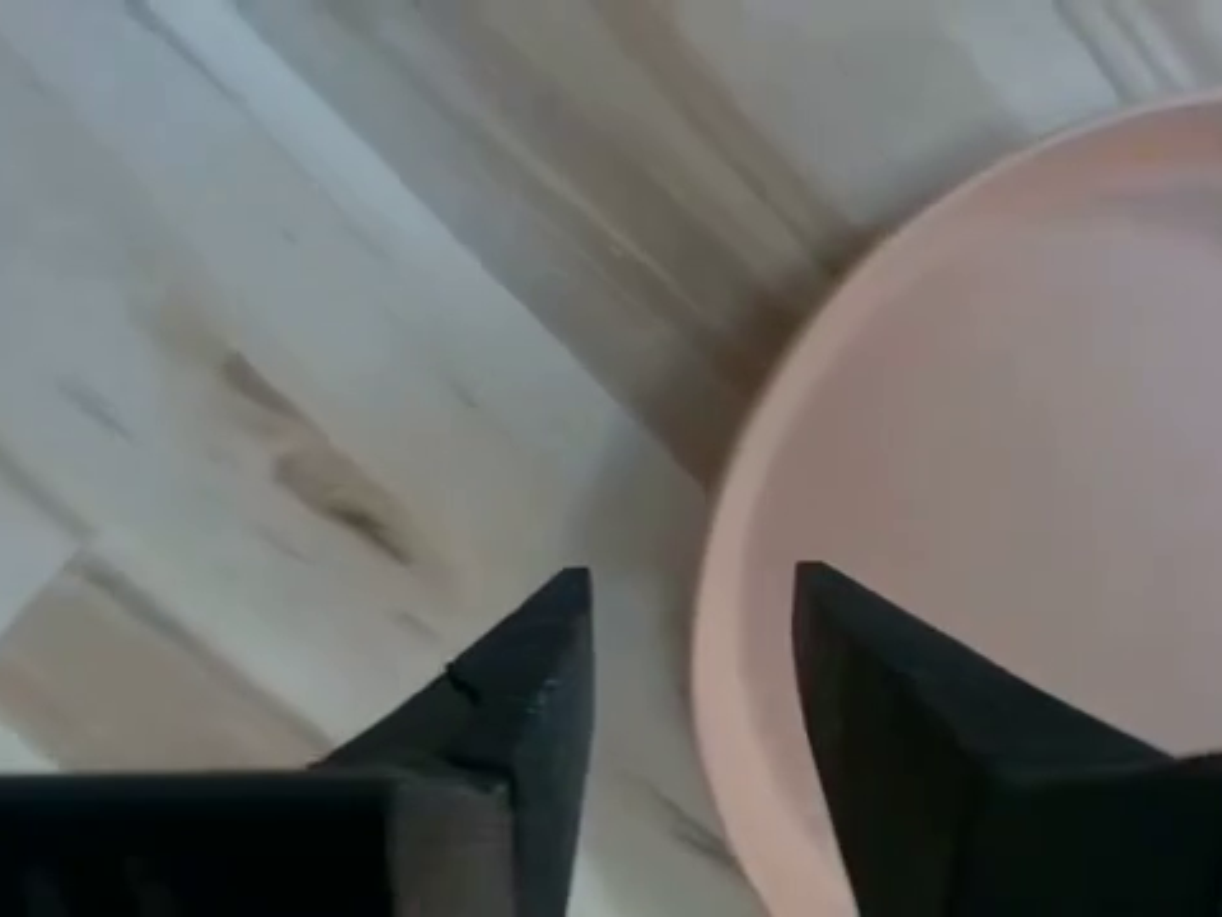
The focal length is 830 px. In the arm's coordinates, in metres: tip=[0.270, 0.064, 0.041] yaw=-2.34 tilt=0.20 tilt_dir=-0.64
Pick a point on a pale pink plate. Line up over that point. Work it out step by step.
Pale pink plate: pixel (1080, 436)
Spot straight below the gripper: (680, 508)
Offset right in the image: about 0.078 m
Offset up in the image: about 0.014 m
Image right, in the arm's axes = (cos(yaw), sin(yaw)) = (cos(-2.34), sin(-2.34)) = (-0.696, -0.718)
Image up, in the arm's axes = (-sin(yaw), cos(yaw)) = (0.718, -0.696)
Move = offset right * image right + offset up * image up = 0.078 * (-0.696, -0.718) + 0.014 * (0.718, -0.696) = (-0.044, -0.066) m
New position = tip + move = (0.270, 0.064) + (-0.044, -0.066) = (0.226, -0.002) m
Distance to move = sqrt((-0.044)^2 + (-0.066)^2) = 0.079 m
Lined up before moving (within 0.02 m)? 0.079 >= 0.02, so no
